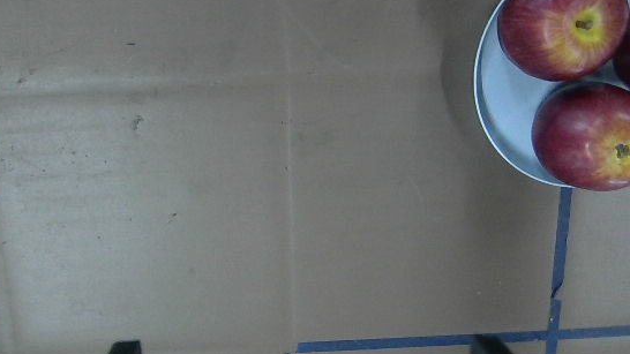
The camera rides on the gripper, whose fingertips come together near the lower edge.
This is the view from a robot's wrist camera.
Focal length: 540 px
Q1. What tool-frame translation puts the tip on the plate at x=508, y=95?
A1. right 0.177 m, up 0.081 m, forward 0.270 m

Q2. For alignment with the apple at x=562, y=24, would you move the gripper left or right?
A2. right

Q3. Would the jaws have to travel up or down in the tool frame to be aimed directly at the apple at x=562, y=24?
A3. up

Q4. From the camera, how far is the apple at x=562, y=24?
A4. about 0.346 m

